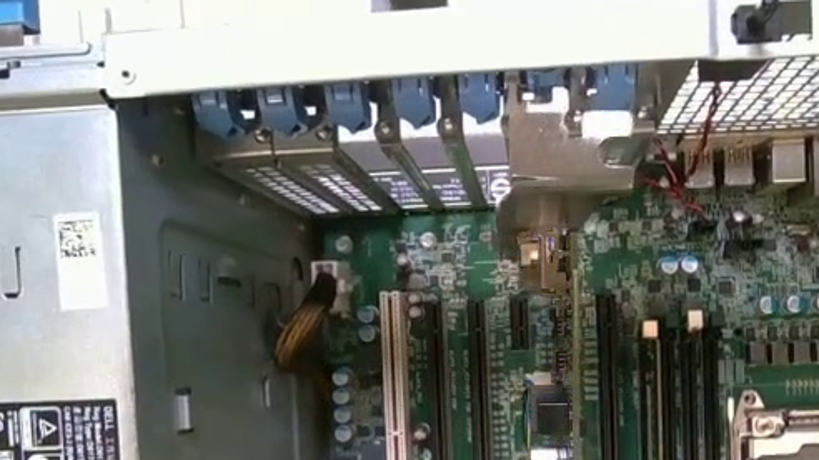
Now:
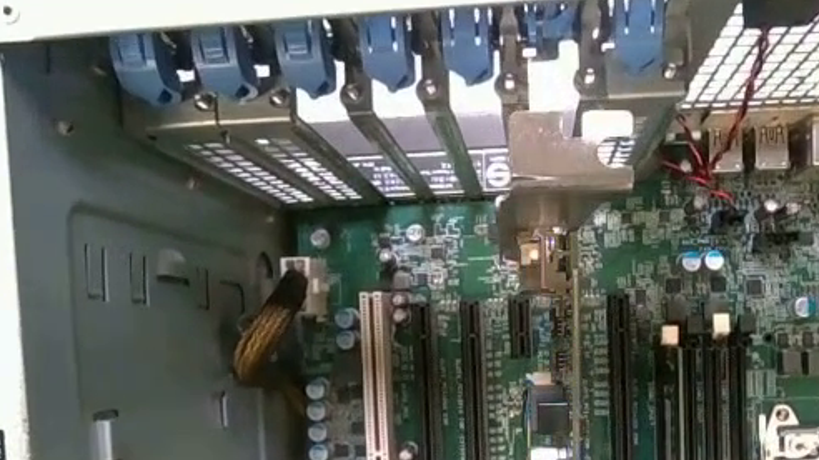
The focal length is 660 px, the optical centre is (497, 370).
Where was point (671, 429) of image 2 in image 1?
[652, 410]
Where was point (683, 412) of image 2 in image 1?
[661, 396]
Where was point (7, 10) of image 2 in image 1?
[125, 74]
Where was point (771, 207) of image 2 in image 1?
[739, 218]
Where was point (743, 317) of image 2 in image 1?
[714, 313]
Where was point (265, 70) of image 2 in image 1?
[313, 110]
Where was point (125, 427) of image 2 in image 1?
[196, 402]
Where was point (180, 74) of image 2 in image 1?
[244, 113]
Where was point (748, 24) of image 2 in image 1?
[702, 78]
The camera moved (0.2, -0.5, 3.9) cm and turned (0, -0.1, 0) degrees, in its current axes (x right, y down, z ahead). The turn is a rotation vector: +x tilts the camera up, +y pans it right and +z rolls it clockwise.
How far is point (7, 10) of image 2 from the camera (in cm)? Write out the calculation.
Same point in image 1: (125, 74)
Lens distortion: small
With the camera's turn undone = (125, 74) rotated by (0, 0.1, 0) degrees = (127, 74)
Parallax in x = 127 - 7 = 120 px
Pixels from centre = 127 - 497 = -370 px
Depth = (focal length × move right - pixels from centre × move ahead) / parallax = (660 × 0.2 - (-370) × 3.9) / 120 = (132 - (-1443)) / 120 = 1575 / 120 = 13.1 cm
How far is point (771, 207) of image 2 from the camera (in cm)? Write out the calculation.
Same point in image 1: (739, 218)
Lens distortion: small
With the camera's turn undone = (739, 218) rotated by (0, 0.1, 0) degrees = (740, 218)
Parallax in x = 740 - 771 = -31 px
Pixels from centre = 740 - 497 = 243 px
Depth = (focal length × move right - pixels from centre × move ahead) / parallax = (660 × 0.2 - 243 × 3.9) / (-31) = (132 - 947.7) / (-31) = -815.7 / (-31) = 26.3 cm
